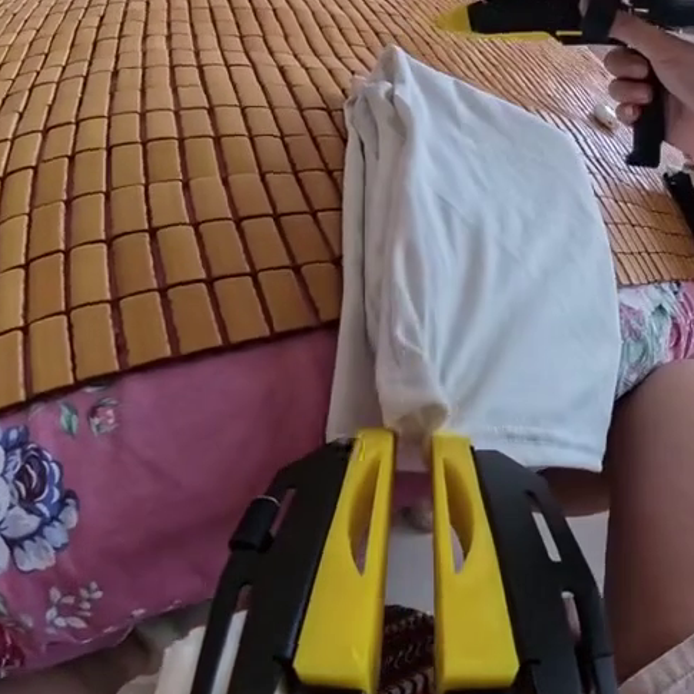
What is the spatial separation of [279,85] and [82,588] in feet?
1.392

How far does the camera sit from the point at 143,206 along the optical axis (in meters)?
0.250

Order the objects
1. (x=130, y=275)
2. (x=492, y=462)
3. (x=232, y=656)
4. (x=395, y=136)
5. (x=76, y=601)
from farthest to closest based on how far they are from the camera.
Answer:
(x=395, y=136) > (x=130, y=275) > (x=76, y=601) > (x=492, y=462) > (x=232, y=656)

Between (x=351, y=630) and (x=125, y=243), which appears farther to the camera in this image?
(x=125, y=243)

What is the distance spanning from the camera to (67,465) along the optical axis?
6.85 inches

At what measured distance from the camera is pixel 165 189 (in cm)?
26.1

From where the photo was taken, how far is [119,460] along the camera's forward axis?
186mm

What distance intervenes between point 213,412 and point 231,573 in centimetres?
14.5

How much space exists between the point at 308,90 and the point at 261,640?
17.02 inches

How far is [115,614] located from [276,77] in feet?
1.480

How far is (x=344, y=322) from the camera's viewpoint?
244 mm

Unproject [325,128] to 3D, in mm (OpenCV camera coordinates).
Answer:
(-24, -196, 341)

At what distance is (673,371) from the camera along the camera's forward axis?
0.363 metres

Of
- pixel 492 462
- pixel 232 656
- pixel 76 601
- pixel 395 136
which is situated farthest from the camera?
pixel 395 136

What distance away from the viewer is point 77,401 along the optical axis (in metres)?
0.188

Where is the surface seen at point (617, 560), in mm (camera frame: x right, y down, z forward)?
(246, 188, 277)

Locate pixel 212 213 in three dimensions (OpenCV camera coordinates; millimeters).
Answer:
(-90, -90, 262)

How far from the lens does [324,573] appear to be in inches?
2.82

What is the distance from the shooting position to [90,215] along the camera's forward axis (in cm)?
23.6

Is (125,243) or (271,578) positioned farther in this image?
(125,243)

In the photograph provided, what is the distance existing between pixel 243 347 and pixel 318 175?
15.9 cm

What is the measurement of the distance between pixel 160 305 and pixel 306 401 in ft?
0.331

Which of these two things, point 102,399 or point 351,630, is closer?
point 351,630
